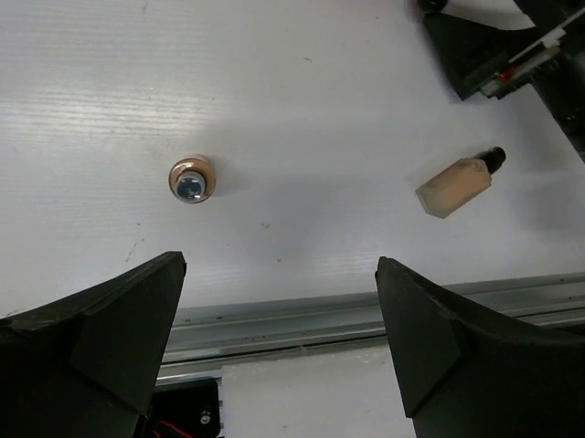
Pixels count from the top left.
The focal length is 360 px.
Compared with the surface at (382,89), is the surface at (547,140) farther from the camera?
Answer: Yep.
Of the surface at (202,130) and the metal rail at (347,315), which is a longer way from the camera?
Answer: the metal rail at (347,315)
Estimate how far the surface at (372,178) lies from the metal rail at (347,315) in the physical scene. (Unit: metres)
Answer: I'd say 0.158 metres.
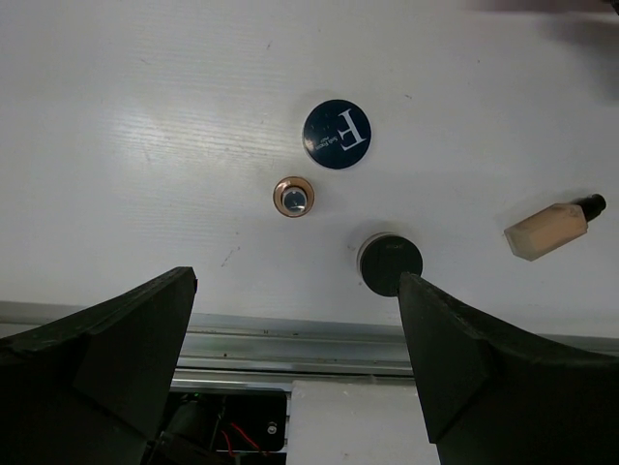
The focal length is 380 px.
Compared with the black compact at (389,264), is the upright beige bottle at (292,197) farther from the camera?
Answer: Nope.
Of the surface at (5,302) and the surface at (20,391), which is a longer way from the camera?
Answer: the surface at (5,302)
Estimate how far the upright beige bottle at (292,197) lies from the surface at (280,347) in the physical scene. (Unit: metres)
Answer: I'd say 0.197 metres.
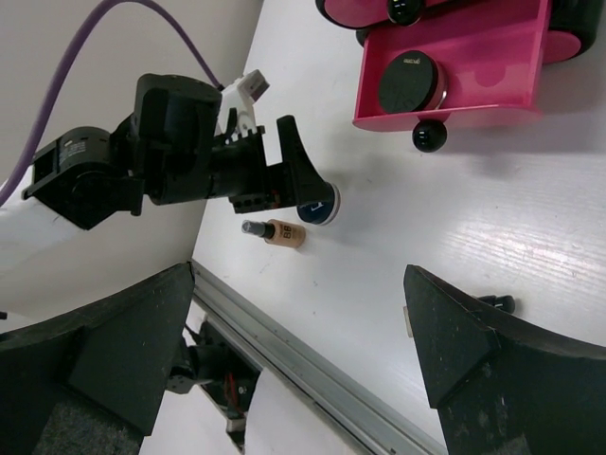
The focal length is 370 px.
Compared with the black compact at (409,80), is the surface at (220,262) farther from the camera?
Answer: Yep.
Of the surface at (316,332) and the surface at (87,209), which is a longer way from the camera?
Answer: the surface at (316,332)
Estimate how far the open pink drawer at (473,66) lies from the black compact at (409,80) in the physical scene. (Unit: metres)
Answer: I'd say 0.056 metres.
